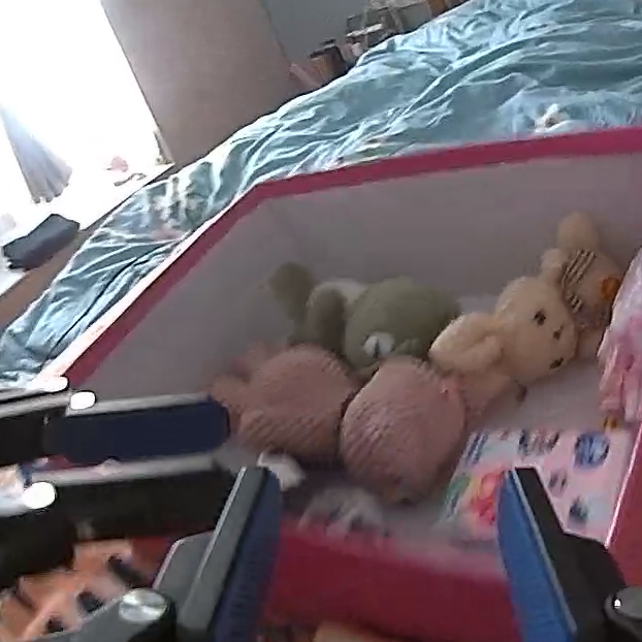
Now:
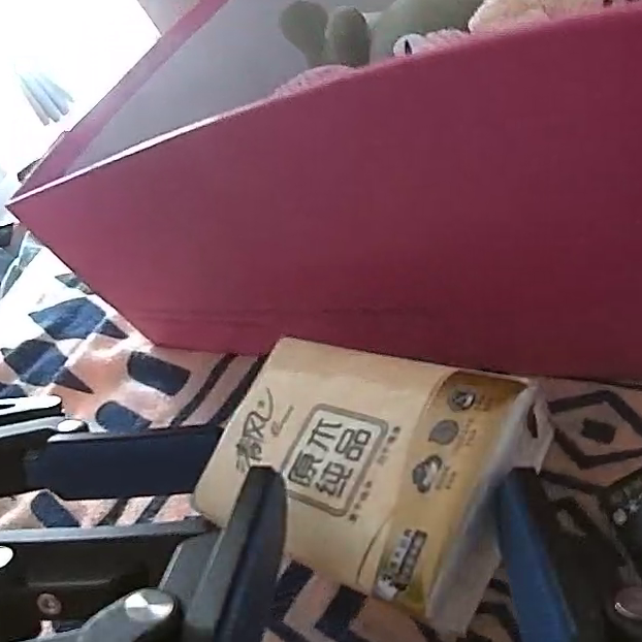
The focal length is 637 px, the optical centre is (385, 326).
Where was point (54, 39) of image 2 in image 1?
[57, 117]
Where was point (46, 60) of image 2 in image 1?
[47, 137]
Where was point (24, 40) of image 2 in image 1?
[28, 113]
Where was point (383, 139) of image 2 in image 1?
[335, 569]
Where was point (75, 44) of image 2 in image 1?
[77, 127]
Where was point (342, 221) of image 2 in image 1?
[301, 581]
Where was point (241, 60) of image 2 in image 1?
[231, 294]
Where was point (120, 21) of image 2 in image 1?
[123, 111]
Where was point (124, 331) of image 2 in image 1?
hidden
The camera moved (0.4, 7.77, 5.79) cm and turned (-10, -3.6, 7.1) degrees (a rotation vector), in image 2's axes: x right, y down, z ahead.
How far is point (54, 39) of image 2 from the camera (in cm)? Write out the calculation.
In image 1: (57, 117)
Lens distortion: too large to triangulate
Depth ≈ 211.6 cm
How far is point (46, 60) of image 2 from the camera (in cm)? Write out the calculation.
In image 1: (47, 137)
Lens distortion: too large to triangulate
Depth ≈ 213.2 cm
